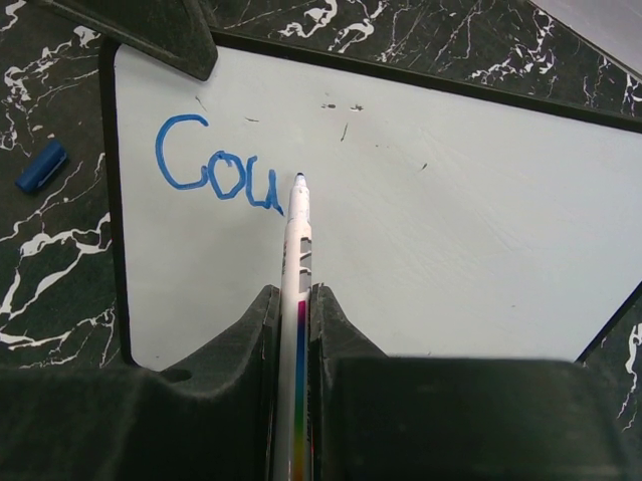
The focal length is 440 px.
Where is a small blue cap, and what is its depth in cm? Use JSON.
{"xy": [50, 159], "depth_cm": 31.0}
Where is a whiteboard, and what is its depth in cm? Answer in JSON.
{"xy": [500, 212], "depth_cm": 21.8}
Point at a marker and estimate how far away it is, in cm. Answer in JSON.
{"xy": [292, 453], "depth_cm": 10.4}
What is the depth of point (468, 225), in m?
0.223
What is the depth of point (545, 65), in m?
0.471
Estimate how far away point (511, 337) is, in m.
0.280
